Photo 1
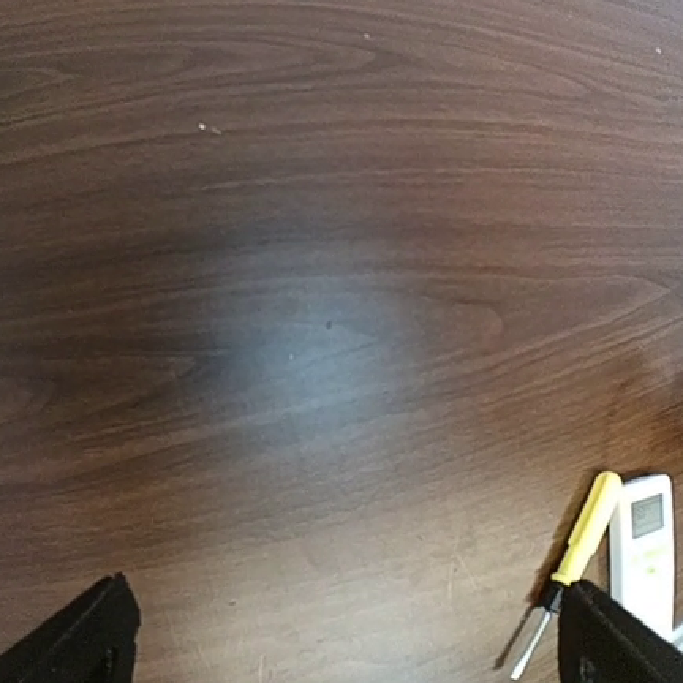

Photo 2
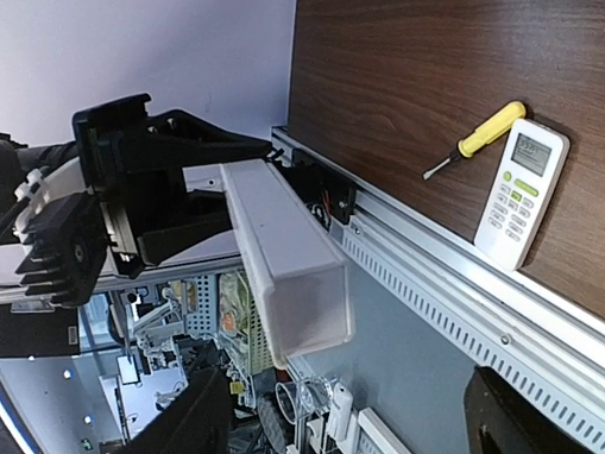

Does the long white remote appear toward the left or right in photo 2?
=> right
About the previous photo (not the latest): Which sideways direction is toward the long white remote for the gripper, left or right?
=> right
